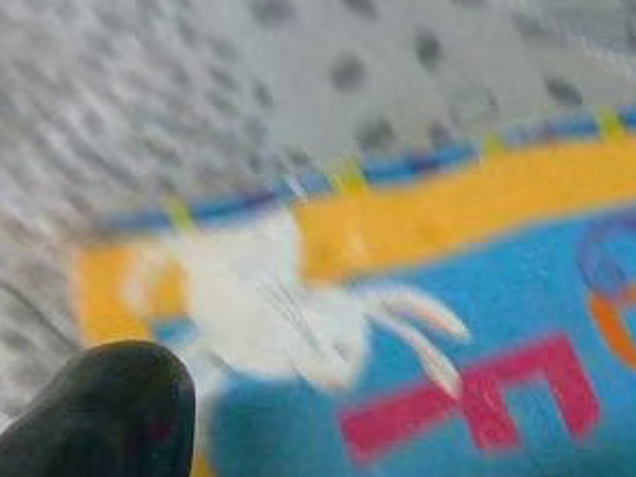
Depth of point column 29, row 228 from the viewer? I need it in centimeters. approx. 14.4 centimeters
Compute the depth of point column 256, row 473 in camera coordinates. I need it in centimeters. approx. 12.3 centimeters
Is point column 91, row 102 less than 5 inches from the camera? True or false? false
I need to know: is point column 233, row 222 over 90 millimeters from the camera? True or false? true
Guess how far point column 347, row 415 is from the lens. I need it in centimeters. approx. 12.9 centimeters
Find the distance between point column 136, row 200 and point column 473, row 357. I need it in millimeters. approx. 61 millimeters
